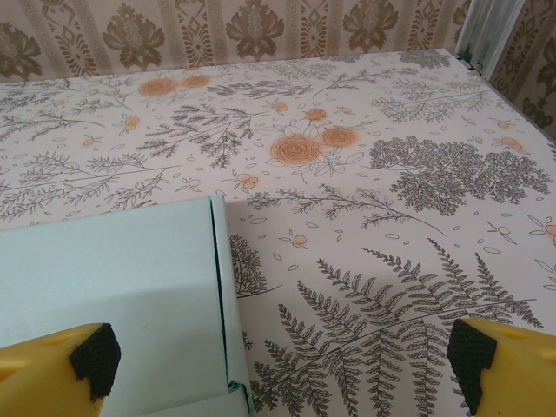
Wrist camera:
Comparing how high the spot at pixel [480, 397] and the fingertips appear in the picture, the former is lower.
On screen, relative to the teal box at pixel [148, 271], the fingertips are lower.
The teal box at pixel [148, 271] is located 3.3 inches from the end effector's fingertips.
